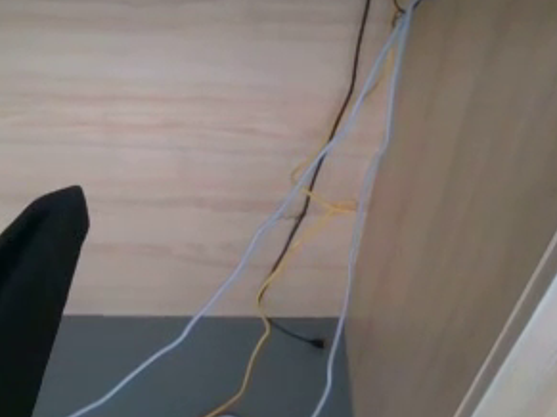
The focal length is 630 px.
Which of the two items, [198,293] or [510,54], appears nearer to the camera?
[510,54]

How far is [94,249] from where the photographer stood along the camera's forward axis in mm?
1151

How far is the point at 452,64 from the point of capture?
0.678 m

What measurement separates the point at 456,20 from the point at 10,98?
24.25 inches

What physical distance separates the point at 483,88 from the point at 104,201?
675 millimetres

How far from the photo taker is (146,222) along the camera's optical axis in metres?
1.096

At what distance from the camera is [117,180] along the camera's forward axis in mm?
1029

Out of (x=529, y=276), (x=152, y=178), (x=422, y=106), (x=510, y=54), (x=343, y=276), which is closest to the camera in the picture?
(x=529, y=276)

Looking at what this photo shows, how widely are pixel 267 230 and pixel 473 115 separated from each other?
546 millimetres

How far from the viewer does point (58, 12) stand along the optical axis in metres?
0.834

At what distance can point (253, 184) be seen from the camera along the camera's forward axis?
1034 mm

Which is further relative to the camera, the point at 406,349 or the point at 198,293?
the point at 198,293

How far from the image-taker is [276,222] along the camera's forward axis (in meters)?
1.091

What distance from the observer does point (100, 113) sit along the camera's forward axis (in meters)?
0.941

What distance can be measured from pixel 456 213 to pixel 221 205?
500mm

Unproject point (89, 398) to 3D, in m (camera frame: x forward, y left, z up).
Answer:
(1.146, 0.335, -0.341)

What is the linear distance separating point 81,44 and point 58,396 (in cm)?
63.4

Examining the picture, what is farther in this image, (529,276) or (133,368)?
(133,368)

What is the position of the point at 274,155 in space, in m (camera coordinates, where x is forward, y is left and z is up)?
(0.995, 0.003, 0.078)

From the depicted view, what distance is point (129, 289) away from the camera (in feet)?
3.998

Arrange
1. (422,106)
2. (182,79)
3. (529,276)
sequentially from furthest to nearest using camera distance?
(182,79) > (422,106) > (529,276)

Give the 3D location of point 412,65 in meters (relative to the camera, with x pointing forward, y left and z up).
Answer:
(0.812, -0.169, 0.176)

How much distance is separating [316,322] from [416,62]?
62.3 centimetres
